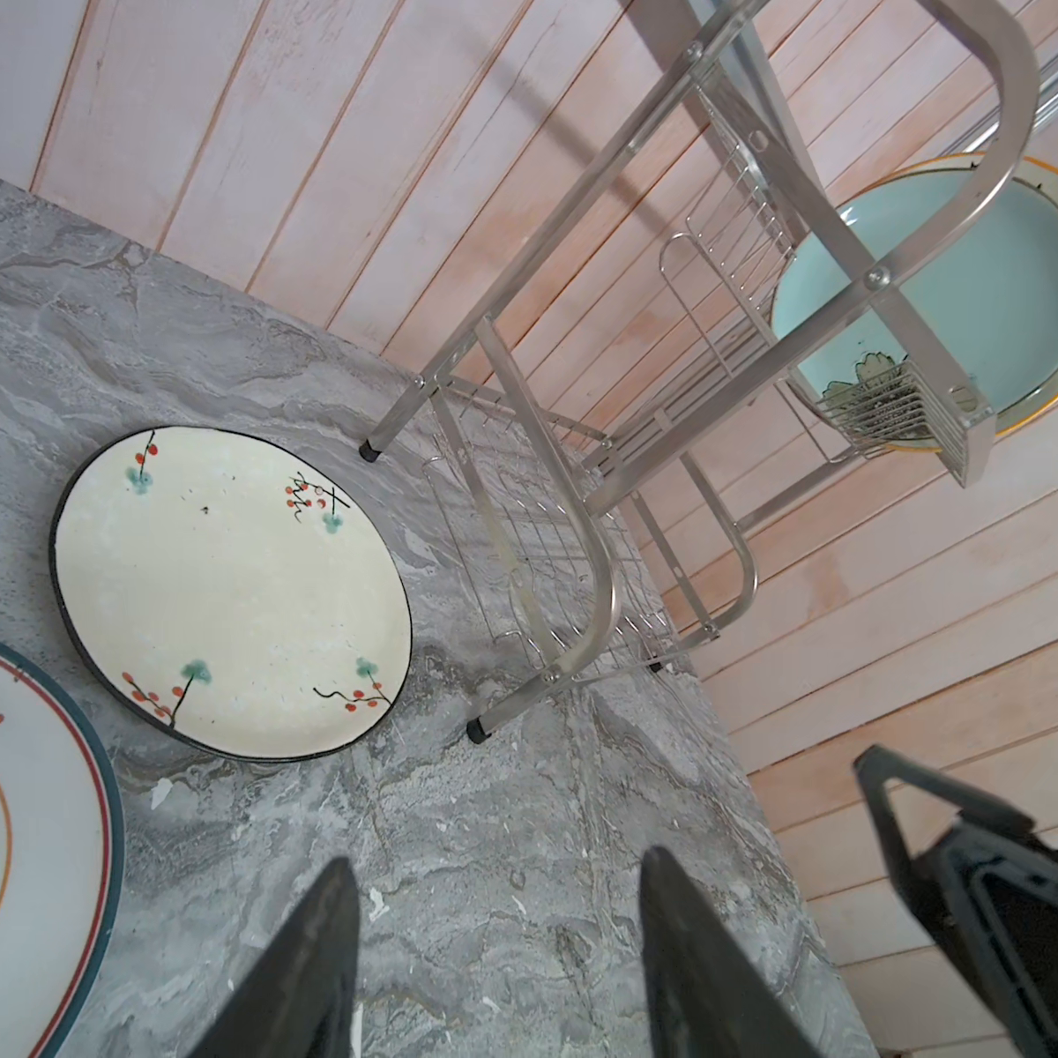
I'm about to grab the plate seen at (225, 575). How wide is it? Maybe 19.4 centimetres.
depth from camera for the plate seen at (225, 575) Its depth is about 32.9 centimetres.
